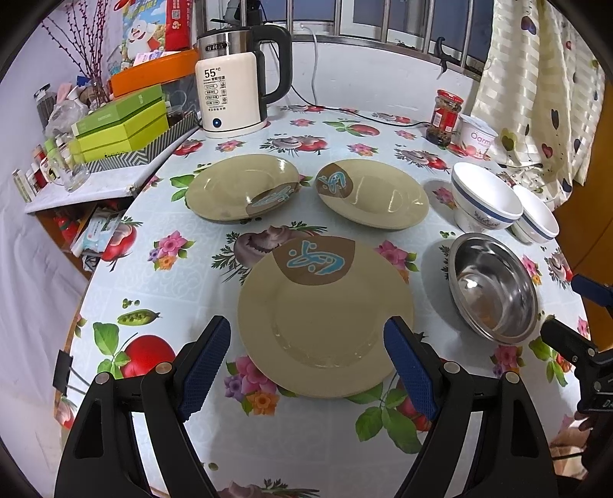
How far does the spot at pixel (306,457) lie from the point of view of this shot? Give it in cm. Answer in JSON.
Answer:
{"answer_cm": 12.6}
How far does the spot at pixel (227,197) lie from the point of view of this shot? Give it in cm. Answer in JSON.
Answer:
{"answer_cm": 28.5}
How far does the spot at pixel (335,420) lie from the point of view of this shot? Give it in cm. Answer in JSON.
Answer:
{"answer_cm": 14.4}
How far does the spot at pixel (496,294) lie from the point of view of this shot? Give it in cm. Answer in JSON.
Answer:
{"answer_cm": 20.5}
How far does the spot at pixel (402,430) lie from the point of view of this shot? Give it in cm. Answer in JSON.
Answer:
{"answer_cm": 13.5}
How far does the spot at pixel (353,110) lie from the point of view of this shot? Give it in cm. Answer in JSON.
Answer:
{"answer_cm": 54.4}
